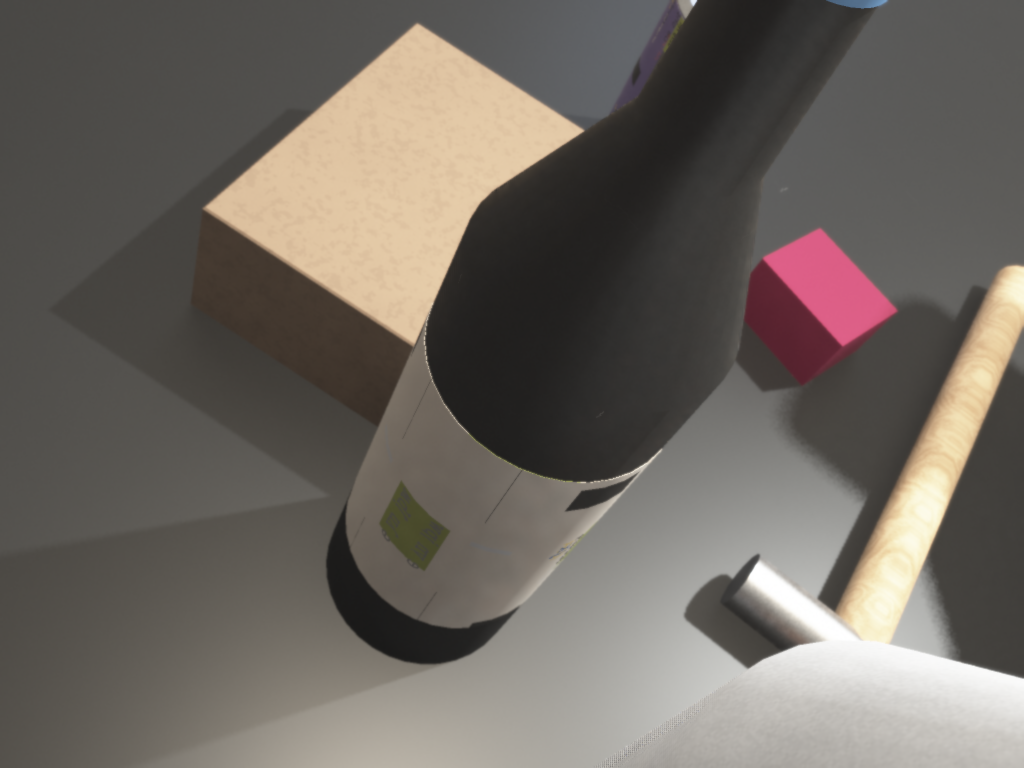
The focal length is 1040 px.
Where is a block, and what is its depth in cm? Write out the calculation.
Location: (813, 305)
Opposite edges: (766, 345), (852, 264)
Apparent size = sqrt((852 - 766)^2 + (345 - 264)^2) = 118 px
Real size ≈ 6.1 cm
Depth = focal length * real size / apparent size = 1040 * 6.1 / 118 = 53.8 cm
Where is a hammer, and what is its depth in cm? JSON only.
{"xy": [905, 505], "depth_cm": 48.0}
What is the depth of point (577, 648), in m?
0.413
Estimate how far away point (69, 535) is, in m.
0.372
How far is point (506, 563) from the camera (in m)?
0.313
